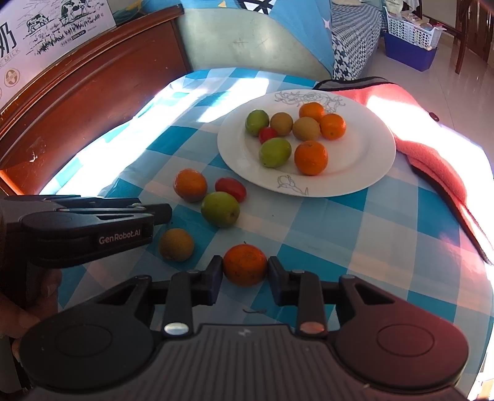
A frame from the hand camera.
Is the measured width of the greenish fruit at column 220, row 209 below 2 centimeters?
no
Seen from the camera, does the small orange at column 244, row 265 have to move closer or farther to get over to the red tomato at column 230, row 189?
farther
In this wrist-camera image, is the small orange at column 244, row 265 closer to the camera than the dark wooden board at column 77, row 108 or farther from it?
closer
To reach the dark wooden board at column 77, row 108, does the red tomato at column 230, row 189 need to go left or right, judging by the image?
left
